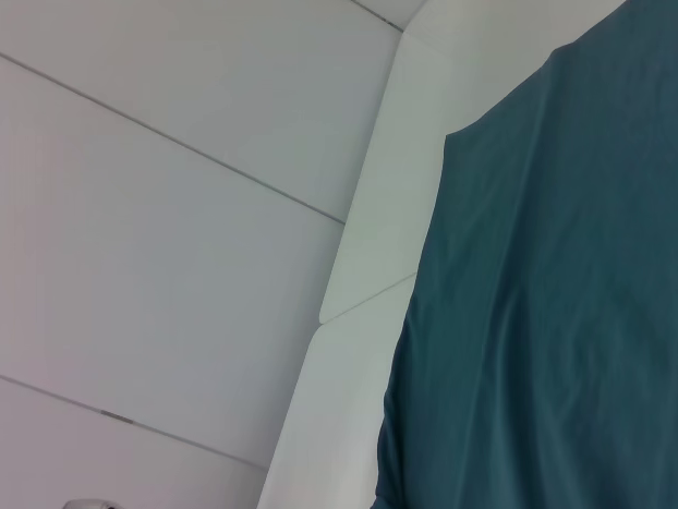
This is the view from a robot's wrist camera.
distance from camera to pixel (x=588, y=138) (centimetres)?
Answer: 50.4 centimetres.
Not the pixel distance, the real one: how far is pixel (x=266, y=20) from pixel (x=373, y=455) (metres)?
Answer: 0.758 metres.
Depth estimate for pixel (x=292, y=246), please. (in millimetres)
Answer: 1027 millimetres.
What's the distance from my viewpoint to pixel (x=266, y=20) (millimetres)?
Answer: 1095 millimetres.
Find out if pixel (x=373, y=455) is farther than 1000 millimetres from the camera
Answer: No.
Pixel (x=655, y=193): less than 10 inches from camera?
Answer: No.
